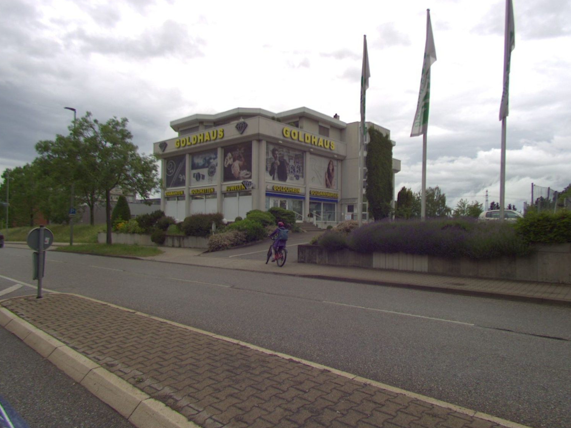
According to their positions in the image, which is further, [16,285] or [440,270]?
[440,270]

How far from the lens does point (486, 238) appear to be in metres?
10.5

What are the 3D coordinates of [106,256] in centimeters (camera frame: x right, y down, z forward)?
(-1046, 239, 2266)

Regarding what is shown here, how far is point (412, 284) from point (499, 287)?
2085 mm

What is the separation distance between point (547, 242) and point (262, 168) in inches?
1004

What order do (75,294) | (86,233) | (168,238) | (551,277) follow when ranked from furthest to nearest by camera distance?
1. (86,233)
2. (168,238)
3. (551,277)
4. (75,294)

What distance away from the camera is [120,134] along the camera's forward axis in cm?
2477

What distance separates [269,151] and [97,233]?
23100 mm

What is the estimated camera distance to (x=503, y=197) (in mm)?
11297

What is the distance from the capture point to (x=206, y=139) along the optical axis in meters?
36.8

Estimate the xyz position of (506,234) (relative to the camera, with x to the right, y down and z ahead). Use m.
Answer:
(6.09, 0.56, 10.24)

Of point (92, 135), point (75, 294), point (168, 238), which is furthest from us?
point (168, 238)

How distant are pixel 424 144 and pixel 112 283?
35.1ft

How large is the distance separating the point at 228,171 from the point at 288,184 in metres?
5.84

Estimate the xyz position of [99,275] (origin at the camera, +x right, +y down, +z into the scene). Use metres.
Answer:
(-5.99, 1.95, 12.54)

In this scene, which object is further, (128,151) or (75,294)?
(128,151)

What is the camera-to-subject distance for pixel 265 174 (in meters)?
33.5

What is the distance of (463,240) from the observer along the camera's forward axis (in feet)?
35.8

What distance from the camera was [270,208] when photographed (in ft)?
113

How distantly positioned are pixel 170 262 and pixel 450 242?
1231 centimetres

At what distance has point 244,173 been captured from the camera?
34.4 meters

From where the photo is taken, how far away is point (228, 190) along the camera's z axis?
116ft

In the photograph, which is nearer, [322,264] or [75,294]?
[75,294]
